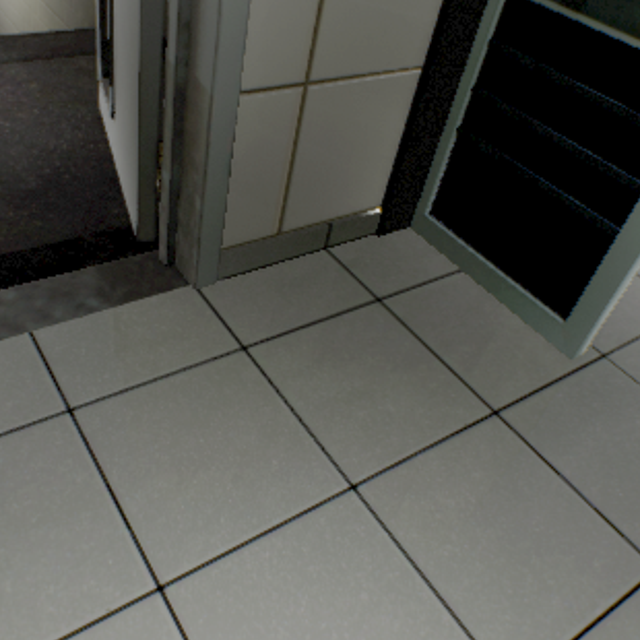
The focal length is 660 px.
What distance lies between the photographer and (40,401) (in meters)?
1.57

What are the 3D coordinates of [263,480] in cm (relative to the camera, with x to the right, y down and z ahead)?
(-14, 37, 155)

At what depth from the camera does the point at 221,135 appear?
5.45ft

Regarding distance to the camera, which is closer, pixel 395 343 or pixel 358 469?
pixel 358 469

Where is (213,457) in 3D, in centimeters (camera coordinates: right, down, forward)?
(-26, 32, 157)

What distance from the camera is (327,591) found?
1391 mm

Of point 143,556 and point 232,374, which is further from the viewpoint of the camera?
point 232,374

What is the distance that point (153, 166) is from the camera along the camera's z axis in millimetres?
1912

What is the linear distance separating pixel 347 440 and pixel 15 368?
867 mm

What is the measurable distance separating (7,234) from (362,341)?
1159 mm

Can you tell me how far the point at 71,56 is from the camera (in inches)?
118

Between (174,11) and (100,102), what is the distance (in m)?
1.26

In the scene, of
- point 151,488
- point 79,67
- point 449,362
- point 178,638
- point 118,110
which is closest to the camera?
point 178,638

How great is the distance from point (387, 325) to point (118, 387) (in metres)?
0.83

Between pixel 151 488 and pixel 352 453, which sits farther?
pixel 352 453

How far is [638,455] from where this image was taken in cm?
186

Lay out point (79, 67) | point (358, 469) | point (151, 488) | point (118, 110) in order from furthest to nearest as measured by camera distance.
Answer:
point (79, 67)
point (118, 110)
point (358, 469)
point (151, 488)

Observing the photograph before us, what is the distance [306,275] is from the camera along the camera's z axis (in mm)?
2138

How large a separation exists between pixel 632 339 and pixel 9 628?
1941 millimetres

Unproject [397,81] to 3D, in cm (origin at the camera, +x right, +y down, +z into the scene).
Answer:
(22, -71, 197)

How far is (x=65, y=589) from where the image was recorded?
127 centimetres

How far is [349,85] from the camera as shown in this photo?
186cm

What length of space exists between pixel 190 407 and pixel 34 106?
1692mm
